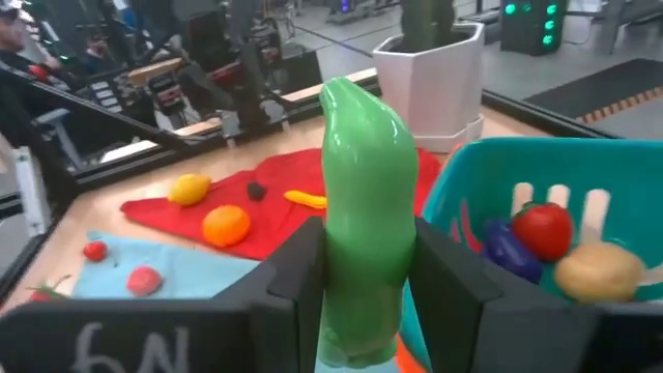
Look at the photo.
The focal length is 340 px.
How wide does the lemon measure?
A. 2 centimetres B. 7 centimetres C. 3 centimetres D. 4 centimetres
D.
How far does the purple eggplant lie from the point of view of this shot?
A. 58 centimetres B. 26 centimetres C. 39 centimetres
B.
